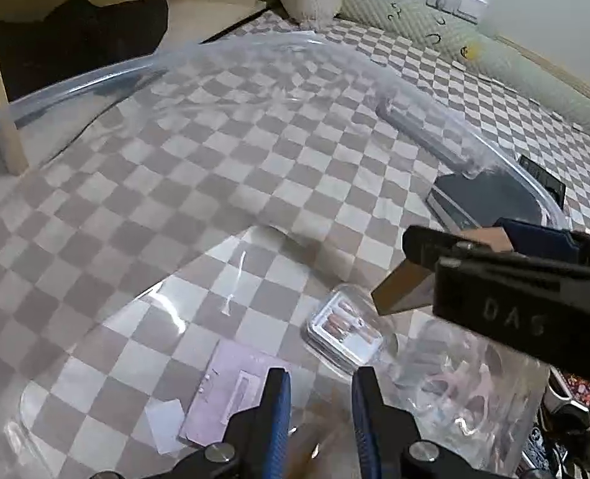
**Question:** From the camera, how far is the spot at pixel 33,51? (Unit: cm) Number only.
**Answer:** 35.5

**Question:** The spot at pixel 205,388 closer than 60 centimeters to the lens? Write 1 for yes and 0 for no.
**Answer:** 1

**Question:** depth of the spot at pixel 550,110
(Unit: cm) Number only.
**Answer:** 87.0

**Question:** Range to the spot at pixel 153,110? (Unit: cm) Number only.
**Answer:** 54.8

**Question:** Give me the range from the camera to the spot at pixel 118,249. (Unit: cm) Number only.
**Answer:** 35.4

**Question:** Between the spot at pixel 452,193 and the spot at pixel 153,110, what's the distance? (Unit: cm) Number only.
**Answer:** 45.6

**Question:** Order the spot at pixel 272,344 and the spot at pixel 452,193 by distance to the camera: which is closest?
**Answer:** spot at pixel 272,344

